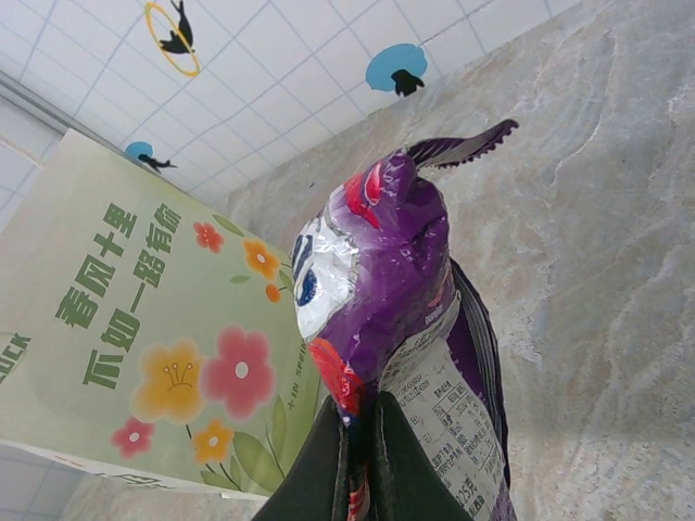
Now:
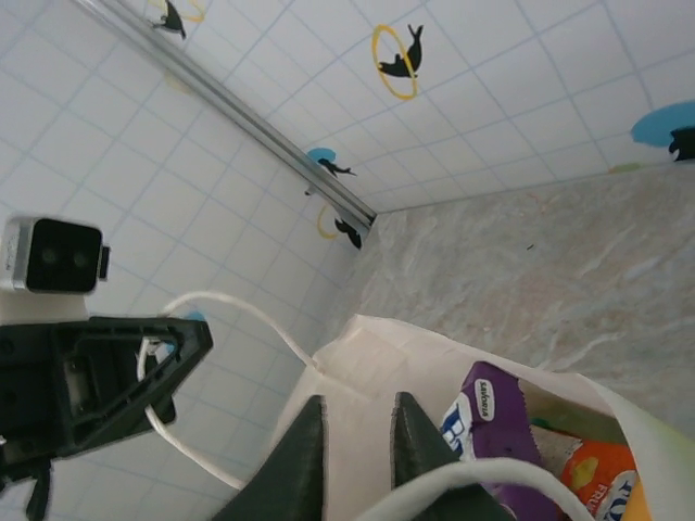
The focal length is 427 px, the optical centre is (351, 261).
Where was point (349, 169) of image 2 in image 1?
[169, 162]
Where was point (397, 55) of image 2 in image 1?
[172, 32]
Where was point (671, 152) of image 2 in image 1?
[398, 94]
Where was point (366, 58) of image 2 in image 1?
[146, 37]
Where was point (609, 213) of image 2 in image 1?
[360, 143]
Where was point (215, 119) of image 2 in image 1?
[16, 118]
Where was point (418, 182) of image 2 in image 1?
[232, 163]
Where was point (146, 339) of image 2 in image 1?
moved
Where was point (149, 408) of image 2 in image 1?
moved
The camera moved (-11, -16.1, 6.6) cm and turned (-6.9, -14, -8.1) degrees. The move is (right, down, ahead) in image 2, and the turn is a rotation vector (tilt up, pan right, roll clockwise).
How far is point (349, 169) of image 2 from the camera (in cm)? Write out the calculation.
In image 1: (169, 162)
Lens distortion: small
Corrected for the turn = (169, 162) rotated by (6.9, 14, 8.1) degrees = (297, 97)
Shift in y = 97 − 169 = -72 px
Pixels from centre = 97 − 261 = -164 px
Depth = (focal length × move down − pixels from centre × move ahead) / shift = (427 × (-16.1) − (-164) × 6.6) / (-72) = (-6874.7 − (-1082.4)) / (-72) = -5792.3 / (-72) = 80.4 cm
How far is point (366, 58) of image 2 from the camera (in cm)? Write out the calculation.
In image 1: (146, 37)
Lens distortion: small
Corrected for the turn = (146, 37) rotated by (6.9, 14, 8.1) degrees = (289, -33)
Shift in y = -33 − 58 = -91 px
Pixels from centre = -33 − 261 = -294 px
Depth = (focal length × move down − pixels from centre × move ahead) / shift = (427 × (-16.1) − (-294) × 6.6) / (-91) = (-6874.7 − (-1940.4)) / (-91) = -4934.3 / (-91) = 54.2 cm
